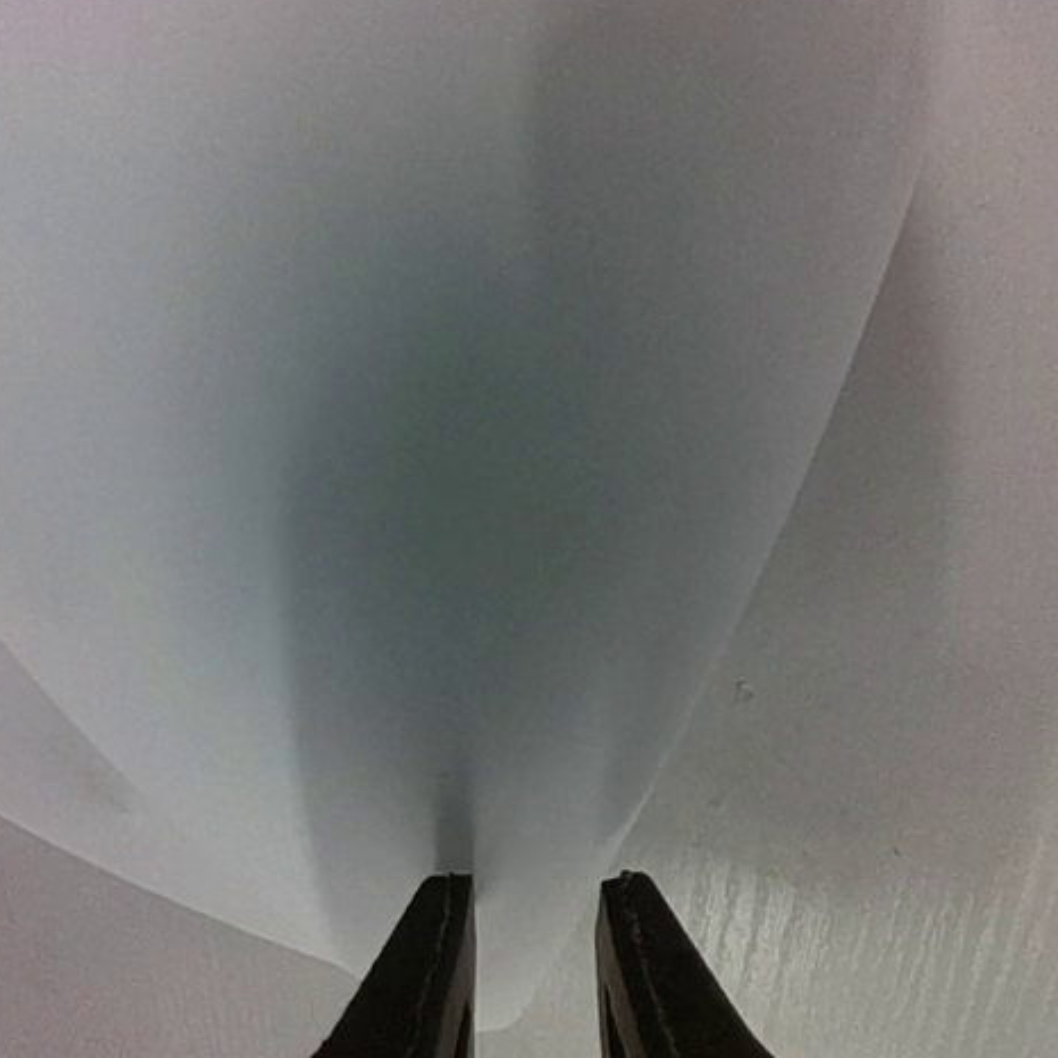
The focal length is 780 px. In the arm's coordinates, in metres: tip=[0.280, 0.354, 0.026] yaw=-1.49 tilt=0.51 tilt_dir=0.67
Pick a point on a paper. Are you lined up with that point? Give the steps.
Paper: pixel (371, 337)
Spot straight below the gripper: (600, 816)
Error right in the picture ≈ -0.040 m
Error up in the picture ≈ 0.080 m
Picture right, in the arm's axes = (cos(yaw), sin(yaw)) = (cos(-1.49), sin(-1.49)) = (0.081, -0.997)
Picture up, in the arm's axes = (-sin(yaw), cos(yaw)) = (0.997, 0.081)
Move = error right × picture right + error up × picture up = -0.040 × (0.081, -0.997) + 0.080 × (0.997, 0.081) = (0.077, 0.046) m
New position = tip + move = (0.280, 0.354) + (0.077, 0.046) = (0.357, 0.400) m
Length of the move = √(0.077² + 0.046²) = 0.090 m
Lined up (within 0.02 m)? 0.090 ≥ 0.02, so no
